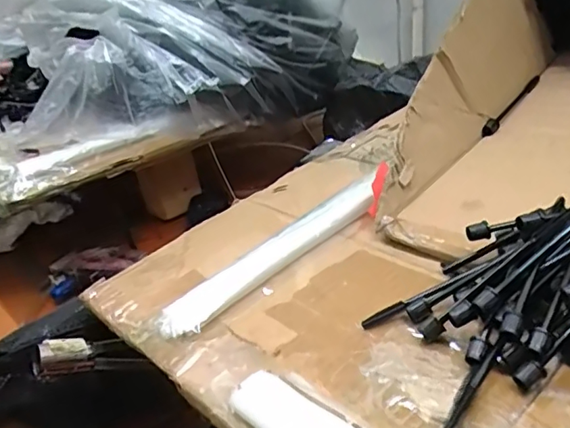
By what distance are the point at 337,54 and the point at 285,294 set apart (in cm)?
44.7

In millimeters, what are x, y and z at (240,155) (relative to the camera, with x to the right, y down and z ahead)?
(-77, -101, 930)

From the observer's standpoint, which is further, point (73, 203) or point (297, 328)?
point (73, 203)

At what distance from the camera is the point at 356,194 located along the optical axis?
1.319 feet

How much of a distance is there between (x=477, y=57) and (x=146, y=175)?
408 millimetres

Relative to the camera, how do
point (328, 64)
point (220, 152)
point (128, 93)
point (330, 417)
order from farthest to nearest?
point (220, 152), point (328, 64), point (128, 93), point (330, 417)

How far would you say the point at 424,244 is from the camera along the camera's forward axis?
344 millimetres

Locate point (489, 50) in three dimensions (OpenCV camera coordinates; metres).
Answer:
(0.175, -0.140, 0.459)

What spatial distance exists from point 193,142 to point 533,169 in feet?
1.325

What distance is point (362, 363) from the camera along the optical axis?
274 mm

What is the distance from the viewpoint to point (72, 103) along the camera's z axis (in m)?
0.591

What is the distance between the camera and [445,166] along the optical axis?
418 mm

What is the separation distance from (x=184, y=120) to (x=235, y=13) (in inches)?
5.55

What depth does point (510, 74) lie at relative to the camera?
1.538 feet

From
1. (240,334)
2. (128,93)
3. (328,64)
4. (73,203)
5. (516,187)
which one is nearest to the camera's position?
(240,334)

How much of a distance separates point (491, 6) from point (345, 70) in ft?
0.955

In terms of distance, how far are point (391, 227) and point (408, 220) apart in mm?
14

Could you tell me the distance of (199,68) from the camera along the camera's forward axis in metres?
0.612

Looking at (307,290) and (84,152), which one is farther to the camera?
(84,152)

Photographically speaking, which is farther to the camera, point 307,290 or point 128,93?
point 128,93

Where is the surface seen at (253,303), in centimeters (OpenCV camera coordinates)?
(-1.9, 5.6, 33.6)

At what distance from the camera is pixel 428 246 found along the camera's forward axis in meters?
0.342

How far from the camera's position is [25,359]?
0.381 metres
